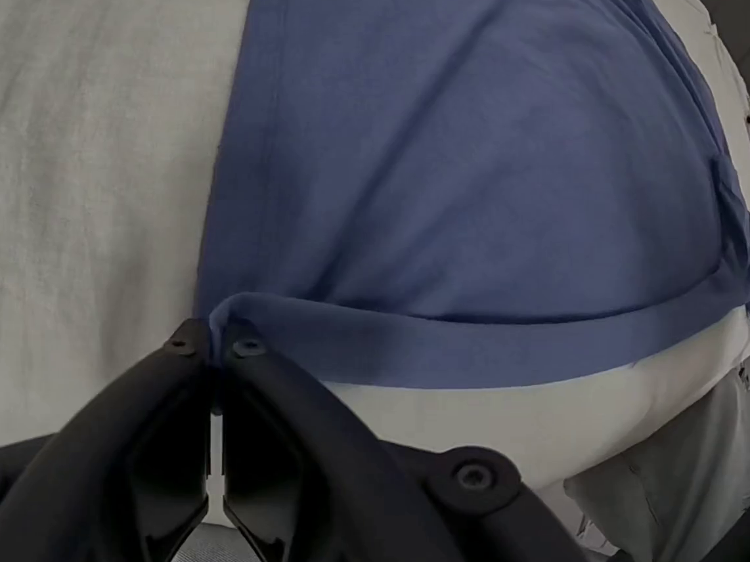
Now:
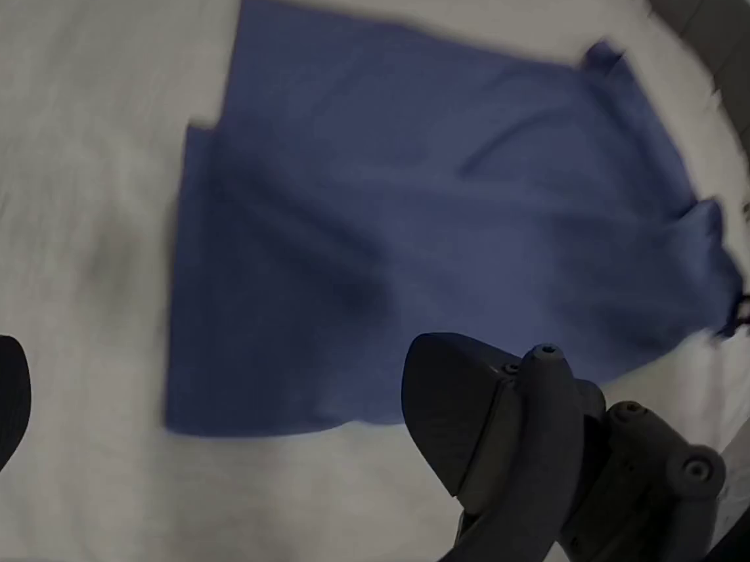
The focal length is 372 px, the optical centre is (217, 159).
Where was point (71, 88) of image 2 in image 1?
out of view
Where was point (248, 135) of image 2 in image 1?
out of view
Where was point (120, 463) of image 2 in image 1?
[192, 85]
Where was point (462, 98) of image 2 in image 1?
out of view
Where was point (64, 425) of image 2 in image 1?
[131, 56]
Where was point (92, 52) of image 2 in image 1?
out of view
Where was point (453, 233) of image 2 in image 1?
out of view
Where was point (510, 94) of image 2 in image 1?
out of view
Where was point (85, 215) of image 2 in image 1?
out of view
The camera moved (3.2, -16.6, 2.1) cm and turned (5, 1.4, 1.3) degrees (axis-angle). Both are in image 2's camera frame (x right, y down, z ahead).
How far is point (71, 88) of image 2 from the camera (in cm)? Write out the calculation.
Match in image 1: out of view, so can't triangulate
Estimated depth ≈ 26.0 cm
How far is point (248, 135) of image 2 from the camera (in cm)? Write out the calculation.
Match in image 1: out of view, so can't triangulate
Estimated depth ≈ 23.9 cm
